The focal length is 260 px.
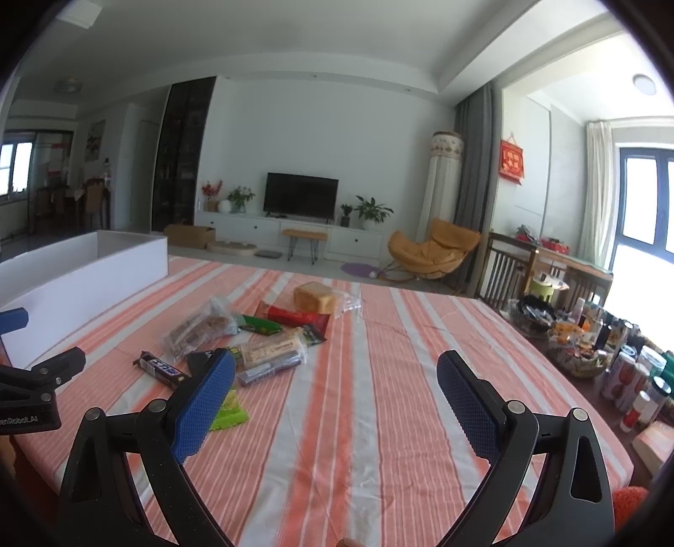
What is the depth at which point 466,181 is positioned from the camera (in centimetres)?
244.0

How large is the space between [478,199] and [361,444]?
106.04 inches

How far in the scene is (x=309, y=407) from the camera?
0.269 meters

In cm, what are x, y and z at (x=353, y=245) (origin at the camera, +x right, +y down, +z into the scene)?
(23.6, -36.6, 293.7)

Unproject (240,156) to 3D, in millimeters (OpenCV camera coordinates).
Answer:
(-1171, -1536, 2879)

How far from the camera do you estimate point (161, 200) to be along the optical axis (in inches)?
114.18

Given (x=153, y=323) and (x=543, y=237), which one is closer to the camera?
(x=153, y=323)

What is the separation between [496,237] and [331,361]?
7.691 ft

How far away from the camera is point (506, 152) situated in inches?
74.07

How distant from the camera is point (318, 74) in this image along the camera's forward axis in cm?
244.7

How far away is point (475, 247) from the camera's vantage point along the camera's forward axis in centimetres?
235.6

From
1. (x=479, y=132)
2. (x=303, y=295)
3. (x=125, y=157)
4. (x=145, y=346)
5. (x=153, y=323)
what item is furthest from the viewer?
(x=125, y=157)

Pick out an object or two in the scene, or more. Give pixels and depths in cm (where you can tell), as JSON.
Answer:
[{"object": "red packet", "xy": [297, 316], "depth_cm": 43.6}, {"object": "striped cloth", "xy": [379, 400], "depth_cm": 29.3}, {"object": "open white cardboard box", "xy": [84, 274]}, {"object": "green packet", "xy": [228, 410]}, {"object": "brown chocolate bar", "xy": [162, 369], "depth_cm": 24.8}]

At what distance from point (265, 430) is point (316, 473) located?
0.231 ft

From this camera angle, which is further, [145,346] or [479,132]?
[479,132]

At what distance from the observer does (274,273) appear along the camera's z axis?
704 millimetres

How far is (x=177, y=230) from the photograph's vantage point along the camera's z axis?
103.70 inches

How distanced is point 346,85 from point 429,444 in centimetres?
353.0
